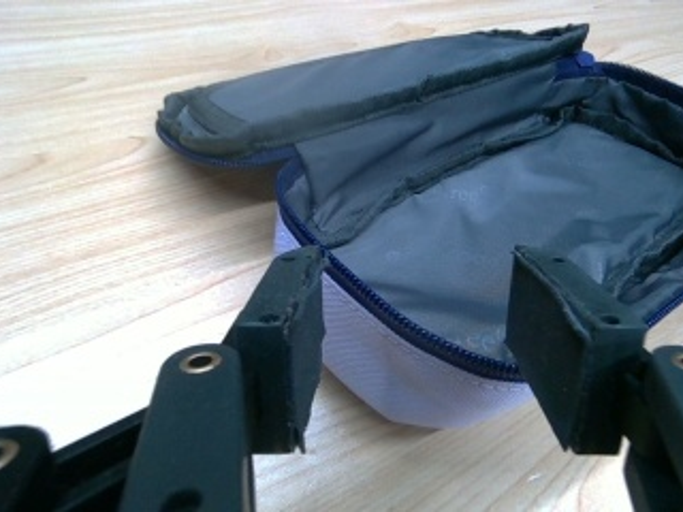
Could you figure out which of the spot at (613, 240) and the spot at (449, 374) is farther away?

the spot at (613, 240)

Which is closest to the camera between the spot at (511, 261) and the spot at (306, 41)?

the spot at (511, 261)

From this vantage point, how far off is the spot at (600, 265)?

17.4 cm

How far is the spot at (600, 265) to the spot at (395, 321)?

10.5 cm

Q: distance between the spot at (37, 30) and the spot at (449, 374)?

31.6 cm

Of the spot at (37, 30) and the spot at (395, 321), which lies nearer to the camera?

the spot at (395, 321)

